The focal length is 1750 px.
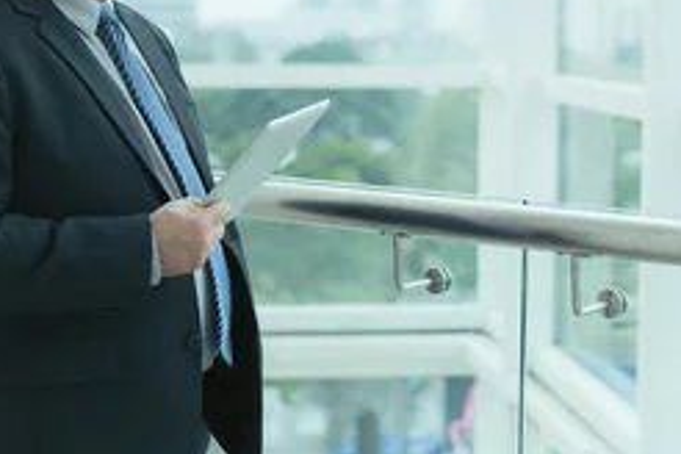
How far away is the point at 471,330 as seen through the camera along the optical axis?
7068mm

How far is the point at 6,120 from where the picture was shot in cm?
214

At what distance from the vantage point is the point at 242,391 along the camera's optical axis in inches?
96.3

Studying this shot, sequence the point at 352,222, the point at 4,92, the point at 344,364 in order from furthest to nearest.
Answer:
the point at 344,364
the point at 352,222
the point at 4,92

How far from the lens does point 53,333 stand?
87.7 inches

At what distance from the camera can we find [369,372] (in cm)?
697

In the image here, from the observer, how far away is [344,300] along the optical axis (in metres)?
7.01

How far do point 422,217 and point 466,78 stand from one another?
4.60 m

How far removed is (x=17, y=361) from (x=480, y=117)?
505 cm

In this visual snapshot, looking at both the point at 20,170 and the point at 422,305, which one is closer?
the point at 20,170

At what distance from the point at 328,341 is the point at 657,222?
15.7 feet

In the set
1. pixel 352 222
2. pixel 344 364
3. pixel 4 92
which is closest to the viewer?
pixel 4 92

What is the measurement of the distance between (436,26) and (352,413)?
1608 millimetres

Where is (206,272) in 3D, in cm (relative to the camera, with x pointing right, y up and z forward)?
(-18, -6, 239)

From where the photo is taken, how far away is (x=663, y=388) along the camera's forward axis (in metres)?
4.93

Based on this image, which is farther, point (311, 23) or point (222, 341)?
point (311, 23)

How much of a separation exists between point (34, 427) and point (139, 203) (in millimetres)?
311

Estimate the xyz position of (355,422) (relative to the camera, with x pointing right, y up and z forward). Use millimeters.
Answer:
(63, -787, 7093)

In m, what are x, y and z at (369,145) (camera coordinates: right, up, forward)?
(0.12, 0.33, 7.04)

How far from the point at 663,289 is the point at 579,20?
185 centimetres

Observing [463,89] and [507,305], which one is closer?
[507,305]

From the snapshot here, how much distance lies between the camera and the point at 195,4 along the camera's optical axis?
6.99m

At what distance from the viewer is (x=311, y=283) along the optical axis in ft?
22.8
